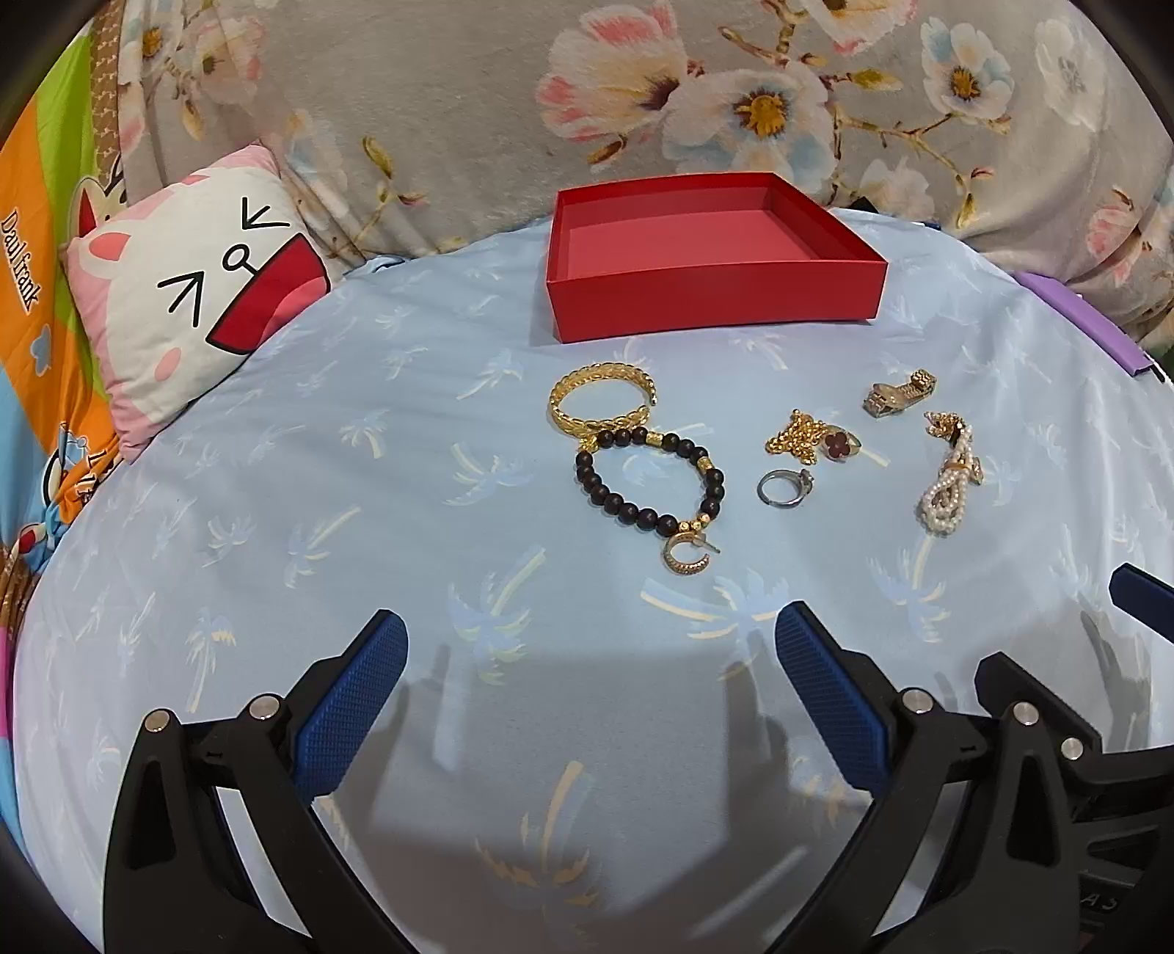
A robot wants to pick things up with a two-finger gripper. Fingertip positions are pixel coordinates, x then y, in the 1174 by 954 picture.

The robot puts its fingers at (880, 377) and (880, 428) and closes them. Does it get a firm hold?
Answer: No

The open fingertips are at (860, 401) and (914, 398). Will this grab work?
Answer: No

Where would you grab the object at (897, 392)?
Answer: [[871, 380], [905, 422]]

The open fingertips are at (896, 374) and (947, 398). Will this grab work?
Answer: Yes

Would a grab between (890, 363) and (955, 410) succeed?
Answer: Yes

